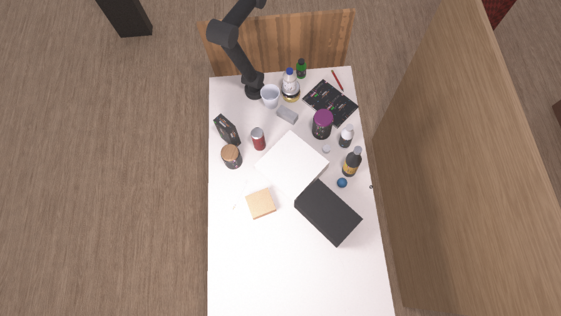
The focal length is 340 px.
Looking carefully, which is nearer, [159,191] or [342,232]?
[342,232]

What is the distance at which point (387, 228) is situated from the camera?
2.280m

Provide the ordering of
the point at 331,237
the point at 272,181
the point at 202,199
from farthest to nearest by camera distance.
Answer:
the point at 202,199 > the point at 272,181 > the point at 331,237

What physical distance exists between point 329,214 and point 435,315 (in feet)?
4.298

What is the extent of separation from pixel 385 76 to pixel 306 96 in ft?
4.564

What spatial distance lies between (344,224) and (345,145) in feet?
1.124

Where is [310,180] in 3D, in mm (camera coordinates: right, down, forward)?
(120, 89, 1368)

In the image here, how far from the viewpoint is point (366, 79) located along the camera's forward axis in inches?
106.84

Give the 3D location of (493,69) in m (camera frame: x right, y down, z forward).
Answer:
(0.649, -0.268, 1.037)

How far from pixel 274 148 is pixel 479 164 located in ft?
2.472

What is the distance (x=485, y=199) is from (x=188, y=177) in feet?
6.228

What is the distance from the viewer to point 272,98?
159.1 cm

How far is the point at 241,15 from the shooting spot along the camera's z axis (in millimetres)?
1132

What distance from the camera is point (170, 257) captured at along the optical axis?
226.7 centimetres

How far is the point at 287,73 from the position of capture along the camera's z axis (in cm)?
142.1

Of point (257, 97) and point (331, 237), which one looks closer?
point (331, 237)

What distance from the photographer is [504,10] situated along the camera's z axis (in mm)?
2286

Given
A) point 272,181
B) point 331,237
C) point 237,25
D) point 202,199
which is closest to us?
point 237,25

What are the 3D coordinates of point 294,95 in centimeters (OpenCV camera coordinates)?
(6.3, -28.1, 153.3)

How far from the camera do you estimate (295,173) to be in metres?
1.380

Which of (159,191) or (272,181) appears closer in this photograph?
(272,181)

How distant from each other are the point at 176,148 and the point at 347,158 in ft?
5.322

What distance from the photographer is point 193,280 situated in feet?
7.243
